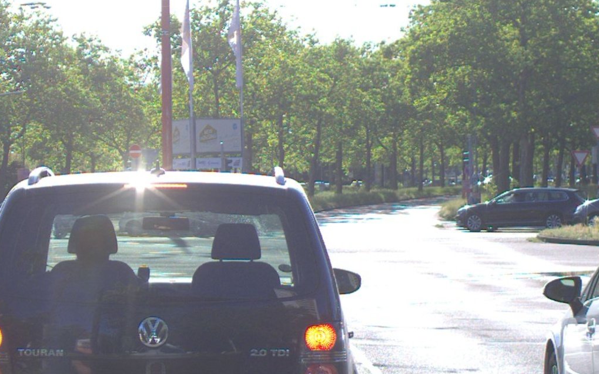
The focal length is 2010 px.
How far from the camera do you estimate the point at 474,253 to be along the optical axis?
46.1m

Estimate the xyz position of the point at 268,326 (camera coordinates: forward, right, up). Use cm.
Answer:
(798, -12, -55)

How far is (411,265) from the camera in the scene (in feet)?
138

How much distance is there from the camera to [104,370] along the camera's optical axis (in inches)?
302

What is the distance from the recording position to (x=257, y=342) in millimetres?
7934

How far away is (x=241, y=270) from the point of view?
8.05 m

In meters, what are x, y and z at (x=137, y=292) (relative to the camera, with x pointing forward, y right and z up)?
(9.72, -0.78, -0.50)

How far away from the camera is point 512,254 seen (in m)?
45.9

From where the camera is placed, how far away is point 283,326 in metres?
7.99

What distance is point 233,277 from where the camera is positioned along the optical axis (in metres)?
9.61

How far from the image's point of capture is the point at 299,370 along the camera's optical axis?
8.03 meters
